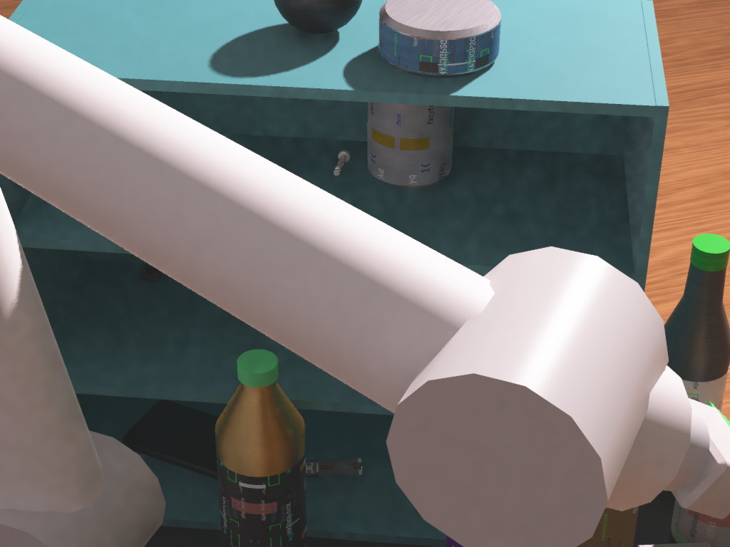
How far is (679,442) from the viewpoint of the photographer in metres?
0.71

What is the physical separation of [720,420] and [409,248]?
20.1cm

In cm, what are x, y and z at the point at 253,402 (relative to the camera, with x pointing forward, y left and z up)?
(109.8, 8.2, -9.5)

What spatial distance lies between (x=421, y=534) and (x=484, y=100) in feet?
1.32

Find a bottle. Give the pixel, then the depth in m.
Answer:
(261, 460), 1.104 m

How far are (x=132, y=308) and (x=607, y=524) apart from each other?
453mm

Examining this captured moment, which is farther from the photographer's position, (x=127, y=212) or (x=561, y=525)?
(x=127, y=212)

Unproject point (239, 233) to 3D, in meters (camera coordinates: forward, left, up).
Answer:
(0.738, 0.062, 0.020)

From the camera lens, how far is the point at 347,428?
134.1cm

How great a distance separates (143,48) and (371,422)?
444mm

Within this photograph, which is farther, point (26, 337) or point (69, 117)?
point (26, 337)

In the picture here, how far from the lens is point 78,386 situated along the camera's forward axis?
117.2 centimetres

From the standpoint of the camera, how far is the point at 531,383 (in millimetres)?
632

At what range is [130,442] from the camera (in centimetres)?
130.9

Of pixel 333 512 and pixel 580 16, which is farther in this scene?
pixel 333 512

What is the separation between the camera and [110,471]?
108.7 cm

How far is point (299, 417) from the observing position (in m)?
1.13

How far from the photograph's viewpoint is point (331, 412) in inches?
53.53
